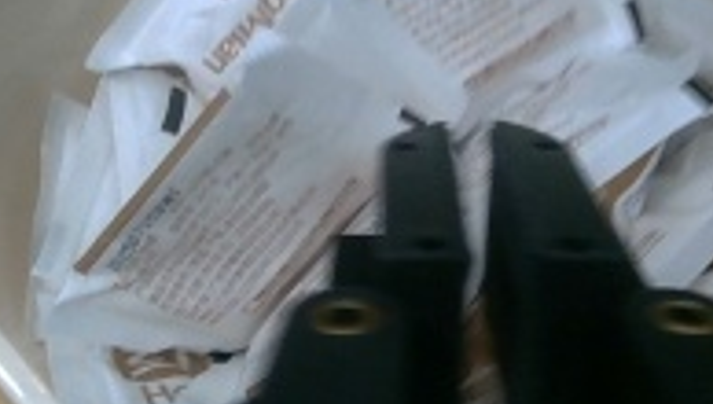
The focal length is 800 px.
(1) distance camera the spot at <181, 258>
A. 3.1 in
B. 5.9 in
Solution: B
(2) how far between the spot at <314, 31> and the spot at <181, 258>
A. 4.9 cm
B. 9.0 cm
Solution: A
